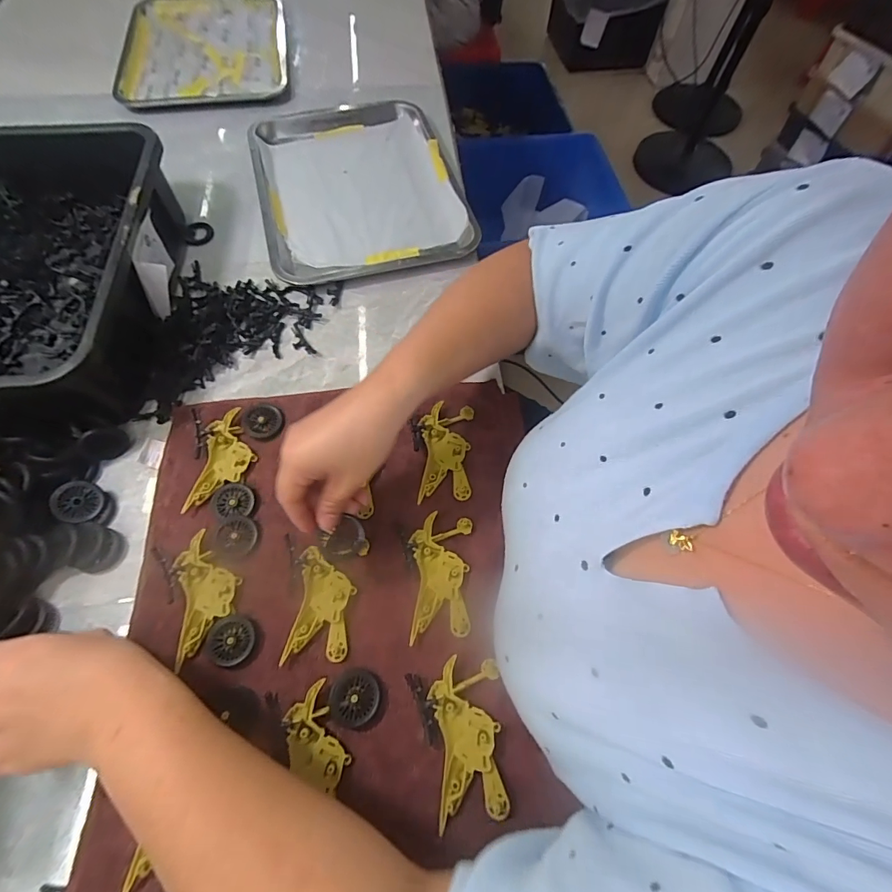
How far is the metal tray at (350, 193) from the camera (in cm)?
58.6
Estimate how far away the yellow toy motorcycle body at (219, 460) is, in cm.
40.3
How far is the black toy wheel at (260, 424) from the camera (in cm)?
42.4
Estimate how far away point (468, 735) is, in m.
0.312
